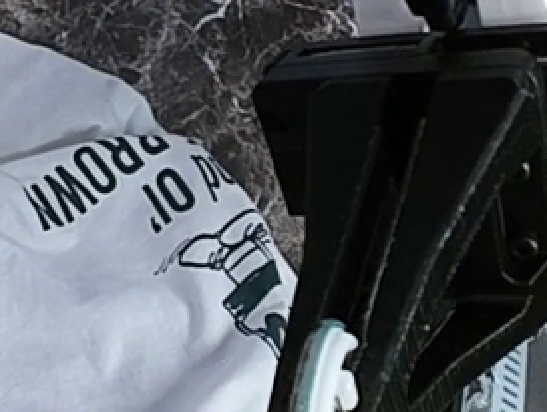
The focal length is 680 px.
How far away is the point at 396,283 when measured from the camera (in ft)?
0.386

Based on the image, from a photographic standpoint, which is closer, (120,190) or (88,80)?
(120,190)

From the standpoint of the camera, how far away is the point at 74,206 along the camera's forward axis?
36.5cm

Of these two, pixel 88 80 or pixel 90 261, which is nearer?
pixel 90 261

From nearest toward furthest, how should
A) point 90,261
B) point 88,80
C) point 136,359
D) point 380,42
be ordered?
point 380,42, point 136,359, point 90,261, point 88,80

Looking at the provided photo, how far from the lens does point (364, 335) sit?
0.115 metres

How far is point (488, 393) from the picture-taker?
0.507 metres

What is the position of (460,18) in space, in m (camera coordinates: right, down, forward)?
(0.045, -0.044, 0.155)

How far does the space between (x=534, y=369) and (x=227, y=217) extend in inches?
13.59

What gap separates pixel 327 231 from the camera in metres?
0.129

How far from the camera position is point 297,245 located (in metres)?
0.481

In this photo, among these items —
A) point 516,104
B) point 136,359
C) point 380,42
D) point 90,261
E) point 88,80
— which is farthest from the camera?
point 88,80

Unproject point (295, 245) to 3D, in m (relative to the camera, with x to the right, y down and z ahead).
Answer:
(0.015, 0.028, 0.480)

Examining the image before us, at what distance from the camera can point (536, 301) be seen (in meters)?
0.151

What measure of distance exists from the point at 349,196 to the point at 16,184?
275 mm

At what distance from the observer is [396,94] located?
14.6 cm

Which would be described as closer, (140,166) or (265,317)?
(265,317)

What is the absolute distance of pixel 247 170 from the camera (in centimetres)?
49.1

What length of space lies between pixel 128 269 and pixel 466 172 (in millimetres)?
253

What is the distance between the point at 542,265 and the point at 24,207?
11.16 inches

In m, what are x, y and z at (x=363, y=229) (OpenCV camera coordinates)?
(0.017, 0.005, 0.130)

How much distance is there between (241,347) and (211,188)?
98 mm

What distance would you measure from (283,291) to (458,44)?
0.691 feet
